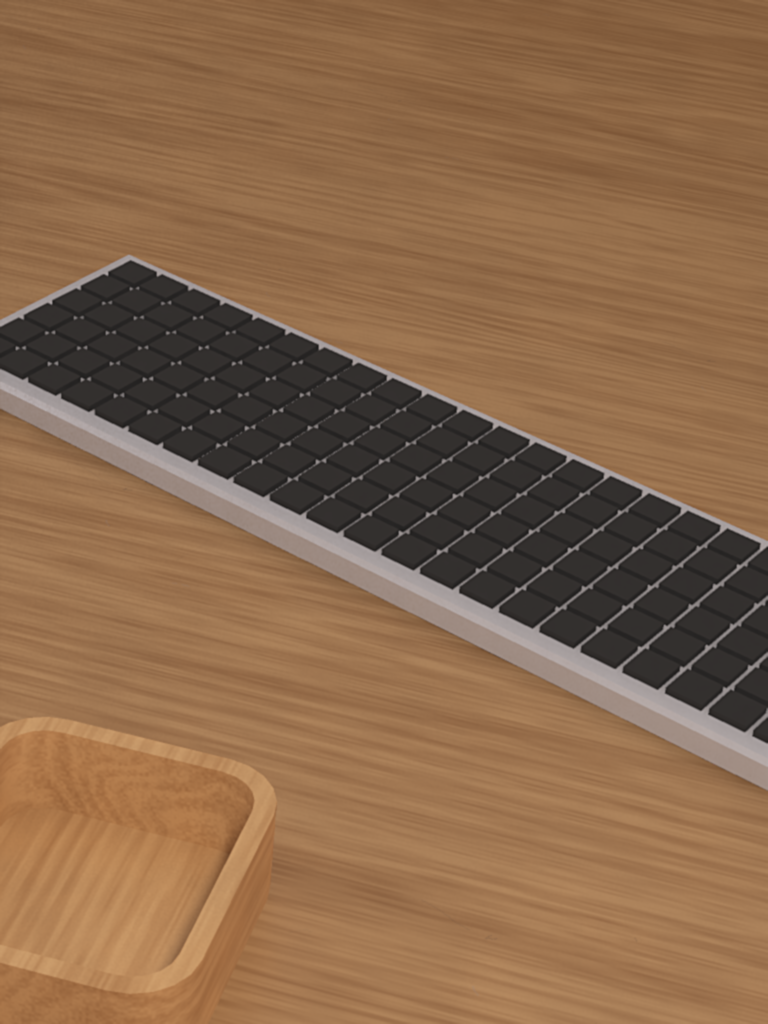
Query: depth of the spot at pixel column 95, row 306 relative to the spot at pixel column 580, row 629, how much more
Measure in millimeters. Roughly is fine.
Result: Depth difference is 180 millimeters.
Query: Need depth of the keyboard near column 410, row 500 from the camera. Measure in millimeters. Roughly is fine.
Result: The depth is 1100 millimeters.
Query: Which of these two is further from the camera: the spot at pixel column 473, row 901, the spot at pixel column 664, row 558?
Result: My answer is the spot at pixel column 664, row 558.
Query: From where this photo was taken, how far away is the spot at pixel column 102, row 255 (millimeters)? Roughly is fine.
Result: Roughly 1286 millimeters from the viewpoint.
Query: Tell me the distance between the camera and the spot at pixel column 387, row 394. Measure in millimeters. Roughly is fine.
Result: That's 1167 millimeters.
